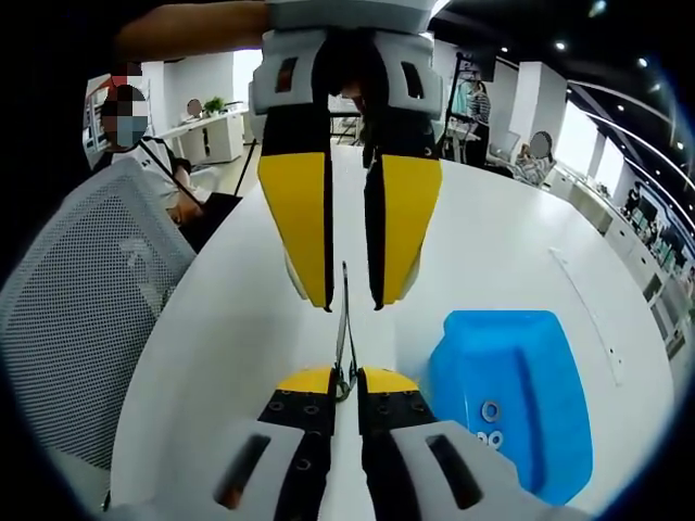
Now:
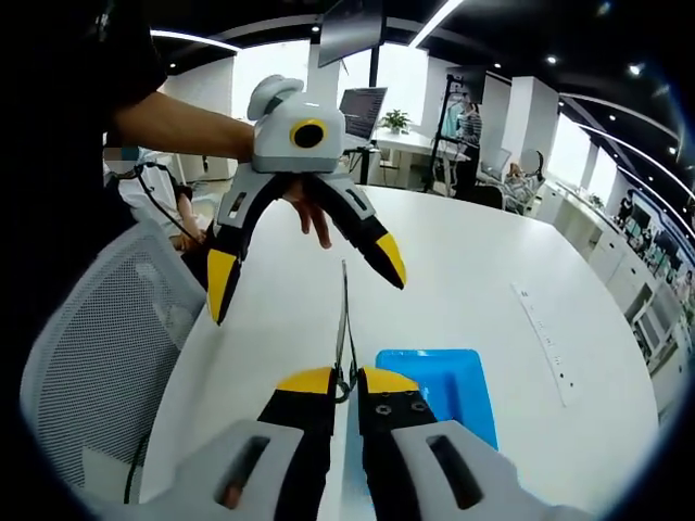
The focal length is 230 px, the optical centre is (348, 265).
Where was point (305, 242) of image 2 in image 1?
hidden
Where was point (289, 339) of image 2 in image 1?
[302, 303]
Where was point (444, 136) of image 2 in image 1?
[455, 113]
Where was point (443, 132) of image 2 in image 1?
[454, 109]
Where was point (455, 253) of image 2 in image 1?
[489, 214]
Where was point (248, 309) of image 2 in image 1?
[245, 267]
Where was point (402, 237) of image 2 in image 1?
hidden
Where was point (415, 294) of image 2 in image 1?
[458, 251]
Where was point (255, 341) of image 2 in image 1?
[254, 307]
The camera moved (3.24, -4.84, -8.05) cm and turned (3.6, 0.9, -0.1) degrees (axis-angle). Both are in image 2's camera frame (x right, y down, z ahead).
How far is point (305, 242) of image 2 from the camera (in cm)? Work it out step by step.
In image 1: hidden, so can't triangulate
Depth by eye ≈ 45.5 cm
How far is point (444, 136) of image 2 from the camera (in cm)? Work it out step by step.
In image 1: (455, 113)
Lens distortion: too large to triangulate
Depth by eye ≈ 152.0 cm
